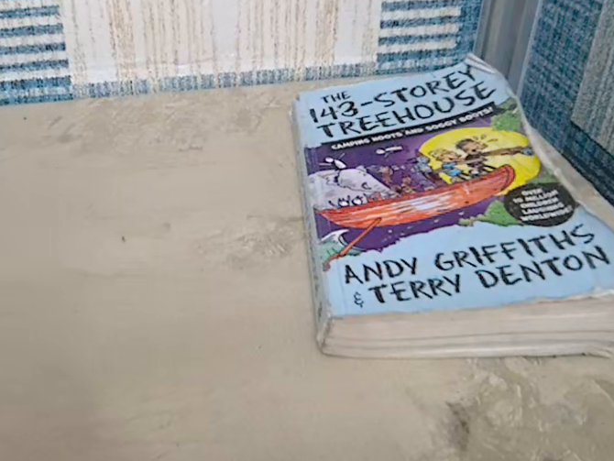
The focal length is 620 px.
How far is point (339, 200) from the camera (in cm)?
32.2
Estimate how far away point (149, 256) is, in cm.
32.3
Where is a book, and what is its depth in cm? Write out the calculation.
Location: (464, 258)
Edge pixels: (309, 230), (578, 201)
Size in the image = sqrt((578 - 309)^2 + (230 - 201)^2) = 271 px
Physical size ≈ 12.8 cm
Distance from the camera = focal length * physical size / size in the image = 620 * 12.8 / 271 = 29.3 cm
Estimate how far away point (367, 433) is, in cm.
23.9
